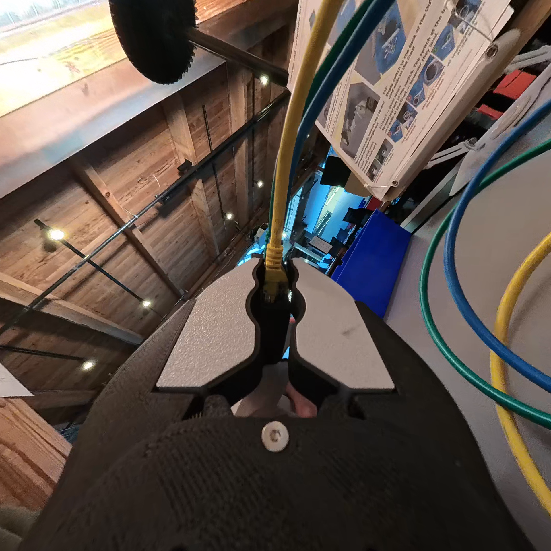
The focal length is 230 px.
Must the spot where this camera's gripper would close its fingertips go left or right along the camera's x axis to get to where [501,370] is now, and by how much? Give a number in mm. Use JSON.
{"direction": "right", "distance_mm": 143}

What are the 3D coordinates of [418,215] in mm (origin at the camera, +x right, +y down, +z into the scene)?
(372, -156, 600)

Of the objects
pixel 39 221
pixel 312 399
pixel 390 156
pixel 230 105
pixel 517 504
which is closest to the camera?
pixel 312 399

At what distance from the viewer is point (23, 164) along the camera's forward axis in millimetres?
1425

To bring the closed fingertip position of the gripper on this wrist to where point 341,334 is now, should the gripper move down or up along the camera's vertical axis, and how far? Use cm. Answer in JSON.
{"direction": "down", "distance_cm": 2.8}

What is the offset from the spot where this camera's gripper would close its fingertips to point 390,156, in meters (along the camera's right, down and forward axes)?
(0.211, -0.212, 0.282)

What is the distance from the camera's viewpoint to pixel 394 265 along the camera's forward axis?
1.586ft

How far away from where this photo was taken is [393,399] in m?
0.06

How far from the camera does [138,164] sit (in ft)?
9.40

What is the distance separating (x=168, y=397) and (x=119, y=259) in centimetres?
409.9

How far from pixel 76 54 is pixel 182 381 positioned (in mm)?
2383

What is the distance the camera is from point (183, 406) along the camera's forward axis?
59 millimetres

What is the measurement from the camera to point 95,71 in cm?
160.5

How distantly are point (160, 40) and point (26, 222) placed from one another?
2313 mm

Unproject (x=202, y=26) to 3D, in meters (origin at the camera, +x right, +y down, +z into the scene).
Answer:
(-0.651, -2.216, 2.060)

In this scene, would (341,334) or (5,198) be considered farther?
(5,198)

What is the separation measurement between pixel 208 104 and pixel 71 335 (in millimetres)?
3919

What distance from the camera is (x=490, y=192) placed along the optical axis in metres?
0.31

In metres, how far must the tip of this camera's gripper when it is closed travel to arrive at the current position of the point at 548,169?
0.29

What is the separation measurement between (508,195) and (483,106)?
1.94 m

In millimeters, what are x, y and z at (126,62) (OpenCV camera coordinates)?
(-1101, -1574, 1707)

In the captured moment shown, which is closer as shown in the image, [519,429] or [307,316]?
[307,316]

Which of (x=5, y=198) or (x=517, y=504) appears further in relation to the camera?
(x=5, y=198)

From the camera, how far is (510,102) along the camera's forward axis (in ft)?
4.44

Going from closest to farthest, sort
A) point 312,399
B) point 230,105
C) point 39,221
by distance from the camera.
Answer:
point 312,399 < point 39,221 < point 230,105

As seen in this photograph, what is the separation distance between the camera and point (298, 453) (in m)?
0.05

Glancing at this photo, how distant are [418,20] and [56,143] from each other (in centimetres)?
210.7
